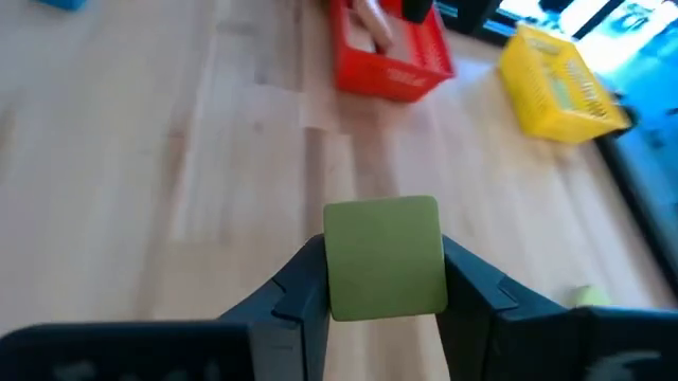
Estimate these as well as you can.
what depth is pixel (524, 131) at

16.3 inches

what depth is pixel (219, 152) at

10.1 inches

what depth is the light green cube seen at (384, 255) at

3.4 inches

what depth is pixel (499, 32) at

19.3 inches

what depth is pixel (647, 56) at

126.5 inches

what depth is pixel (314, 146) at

11.5 inches

